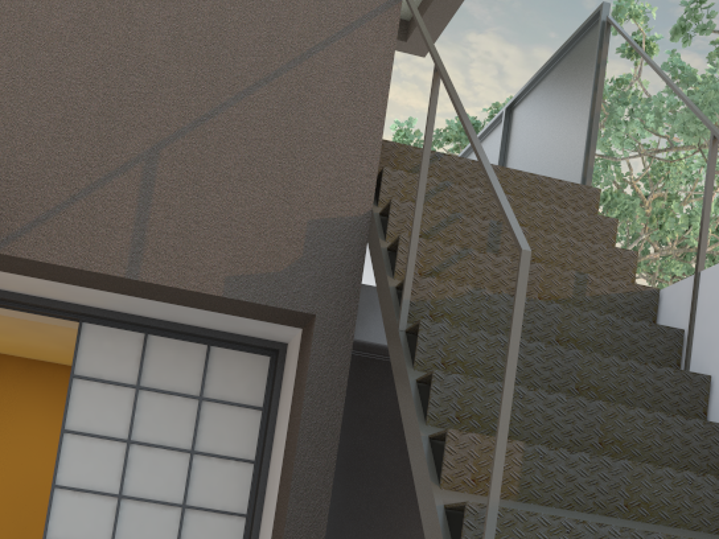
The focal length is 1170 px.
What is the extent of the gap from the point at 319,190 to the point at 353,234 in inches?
9.2

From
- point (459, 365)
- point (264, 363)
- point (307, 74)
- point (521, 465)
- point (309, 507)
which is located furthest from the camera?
point (264, 363)

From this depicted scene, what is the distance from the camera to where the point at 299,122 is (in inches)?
202

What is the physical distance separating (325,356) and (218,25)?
146cm

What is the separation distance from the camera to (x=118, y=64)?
16.4 ft

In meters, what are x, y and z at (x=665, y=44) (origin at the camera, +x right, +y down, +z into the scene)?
(4.66, -3.37, 18.75)

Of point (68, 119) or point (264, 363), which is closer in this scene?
point (68, 119)

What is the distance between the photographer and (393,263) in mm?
4803

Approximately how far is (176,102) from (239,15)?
1.57 ft

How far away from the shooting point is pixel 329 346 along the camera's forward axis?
4.93 m

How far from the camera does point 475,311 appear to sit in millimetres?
4343

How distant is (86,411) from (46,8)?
5.73 feet

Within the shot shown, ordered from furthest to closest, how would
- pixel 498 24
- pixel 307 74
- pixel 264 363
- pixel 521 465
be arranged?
1. pixel 498 24
2. pixel 264 363
3. pixel 307 74
4. pixel 521 465

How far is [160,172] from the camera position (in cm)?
494

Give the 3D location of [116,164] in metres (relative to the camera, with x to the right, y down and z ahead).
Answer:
(-0.99, -0.42, 4.90)

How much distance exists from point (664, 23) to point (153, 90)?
49.8ft

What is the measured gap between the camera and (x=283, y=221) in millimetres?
5009

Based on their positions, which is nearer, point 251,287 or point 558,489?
point 558,489

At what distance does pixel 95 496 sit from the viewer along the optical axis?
5.30 metres

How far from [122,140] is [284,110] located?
0.70m

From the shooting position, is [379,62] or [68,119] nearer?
[68,119]

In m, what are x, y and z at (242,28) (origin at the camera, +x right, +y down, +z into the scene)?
(-0.50, -1.00, 5.17)

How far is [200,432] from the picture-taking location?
5489 mm
